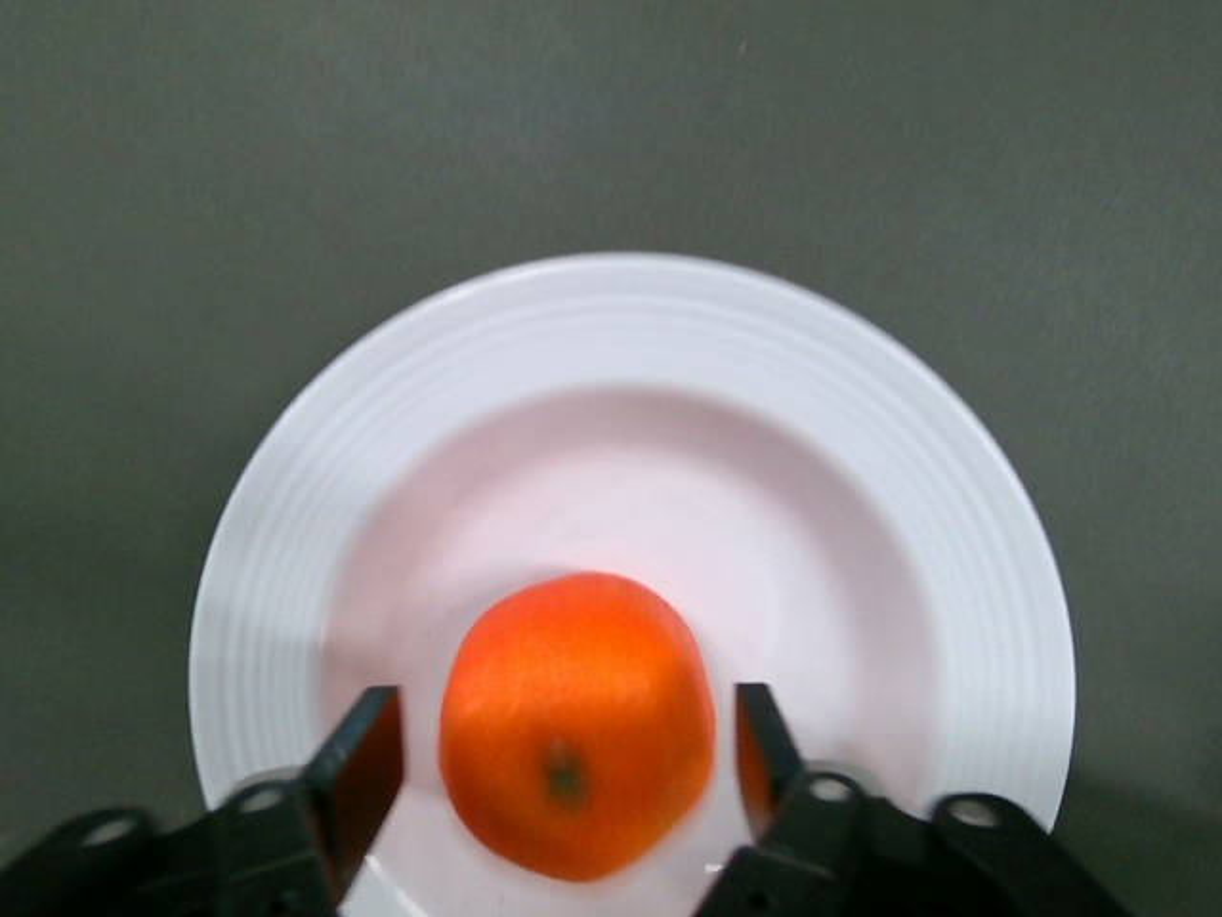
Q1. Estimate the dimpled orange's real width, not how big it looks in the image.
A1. 6.1 centimeters

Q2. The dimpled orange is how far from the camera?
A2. 14.7 centimeters

